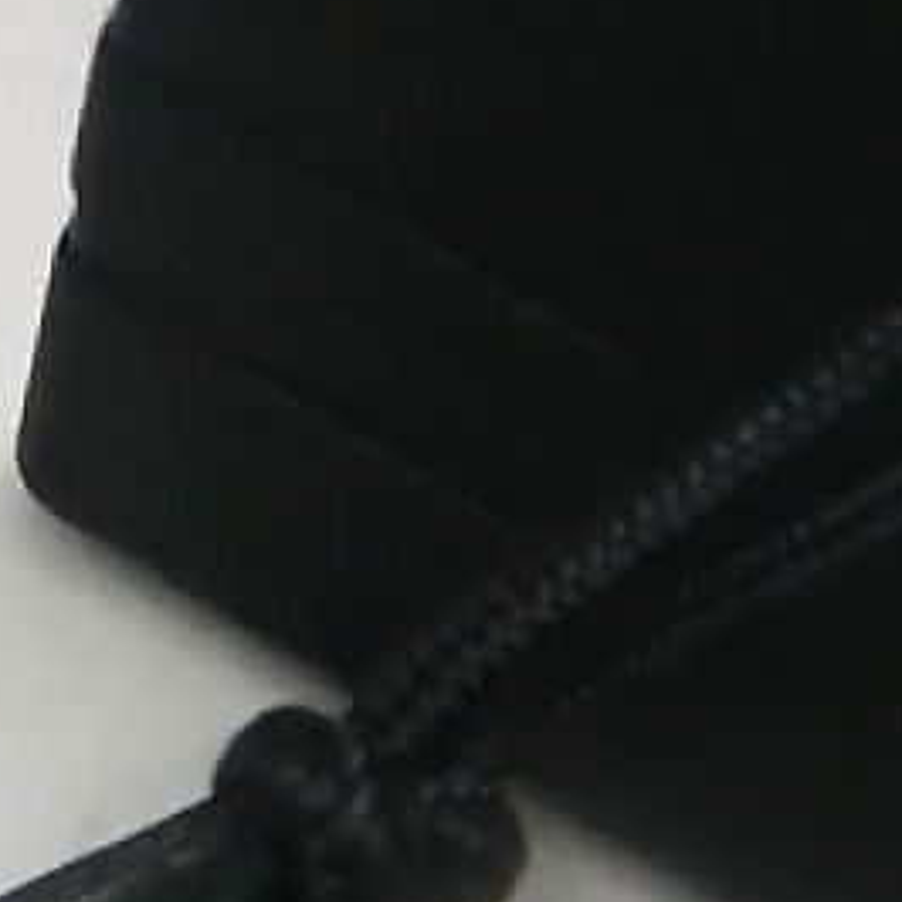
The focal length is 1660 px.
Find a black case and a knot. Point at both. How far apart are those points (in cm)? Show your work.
Black case: at (445, 232), depth ~ 21.2 cm
Knot: at (401, 859), depth ~ 12.2 cm
Difference across the image ~ 7.2 cm
Depth difference = 21.2 - 12.2 = 9.0 cm
Distance = sqrt(difference across the image**2 + depth difference**2) = sqrt(7.2**2 + 9.0**2) = 11.5 cm
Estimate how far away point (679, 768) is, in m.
0.272
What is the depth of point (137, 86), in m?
0.220
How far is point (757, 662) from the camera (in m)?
0.245
